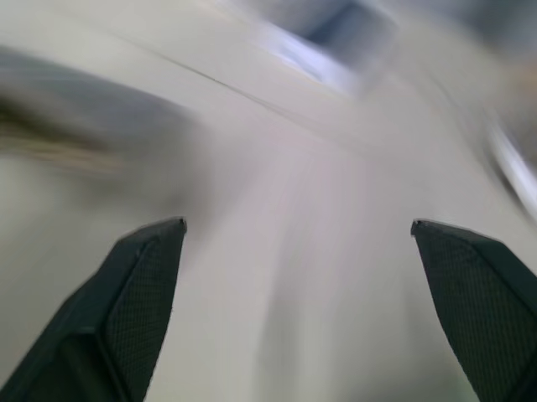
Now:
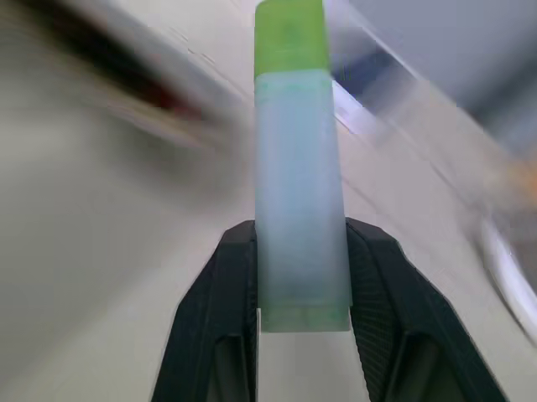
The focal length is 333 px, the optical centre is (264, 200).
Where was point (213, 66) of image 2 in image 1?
[154, 50]
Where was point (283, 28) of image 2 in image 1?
out of view
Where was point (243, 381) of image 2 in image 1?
on the gripper
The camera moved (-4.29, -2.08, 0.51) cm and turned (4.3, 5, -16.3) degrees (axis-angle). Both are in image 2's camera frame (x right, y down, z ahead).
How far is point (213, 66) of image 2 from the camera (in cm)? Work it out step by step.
Same point in image 1: (154, 50)
Lens distortion: small
Without the rotation = (154, 50) rotated by (-4.3, -5, 16.3) degrees = (169, 47)
Disparity in x = 169 − 213 = -44 px
Pixels from centre = 169 − 264 = -95 px
Depth = (focal length × move right − pixels from centre × move ahead) / disparity = (333 × (-4.29) − (-95) × 0.51) / (-44) = (-1428.57 − (-48.45)) / (-44) = -1380.12 / (-44) = 31.4 cm
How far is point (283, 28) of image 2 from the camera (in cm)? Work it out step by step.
Same point in image 1: out of view, so can't triangulate
Depth ≈ 10.2 cm
